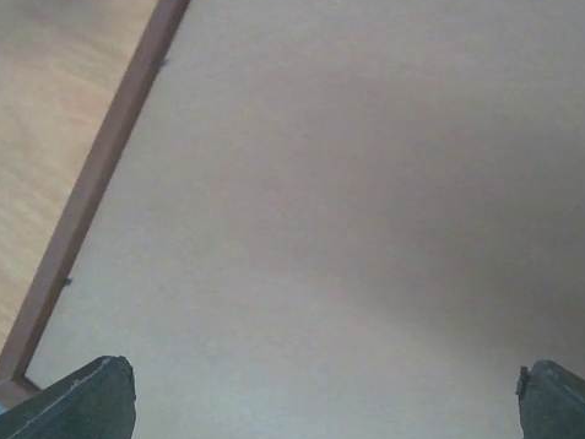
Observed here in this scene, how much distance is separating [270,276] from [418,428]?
9.1 cm

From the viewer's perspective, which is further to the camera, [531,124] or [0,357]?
[0,357]

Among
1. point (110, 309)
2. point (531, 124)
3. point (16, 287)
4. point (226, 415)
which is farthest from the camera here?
point (16, 287)

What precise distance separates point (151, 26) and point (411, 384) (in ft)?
0.826

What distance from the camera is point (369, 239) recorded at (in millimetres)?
210

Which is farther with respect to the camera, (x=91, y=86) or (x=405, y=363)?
(x=91, y=86)

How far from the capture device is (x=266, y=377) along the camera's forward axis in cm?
21.8

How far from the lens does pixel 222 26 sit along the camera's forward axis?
0.273 meters

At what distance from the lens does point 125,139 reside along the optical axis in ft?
0.931

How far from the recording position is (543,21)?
0.196 meters

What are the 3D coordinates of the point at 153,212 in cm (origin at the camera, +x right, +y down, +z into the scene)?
(-7.4, -0.4, 26.4)

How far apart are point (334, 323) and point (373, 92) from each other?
0.107m

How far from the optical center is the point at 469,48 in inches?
8.17

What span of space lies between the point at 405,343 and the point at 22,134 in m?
0.286

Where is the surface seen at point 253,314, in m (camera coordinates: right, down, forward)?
(-0.018, 0.044, 0.227)

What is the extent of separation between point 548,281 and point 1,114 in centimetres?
35.7

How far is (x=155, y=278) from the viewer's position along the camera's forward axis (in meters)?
0.255

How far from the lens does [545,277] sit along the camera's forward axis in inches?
6.98

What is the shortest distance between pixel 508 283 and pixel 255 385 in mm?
118

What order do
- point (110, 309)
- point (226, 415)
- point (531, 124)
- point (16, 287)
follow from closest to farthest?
point (531, 124)
point (226, 415)
point (110, 309)
point (16, 287)

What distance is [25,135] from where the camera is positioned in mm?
332

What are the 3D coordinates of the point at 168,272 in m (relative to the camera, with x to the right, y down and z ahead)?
(-0.063, 0.027, 0.252)

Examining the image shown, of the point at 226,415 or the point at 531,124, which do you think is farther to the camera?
the point at 226,415
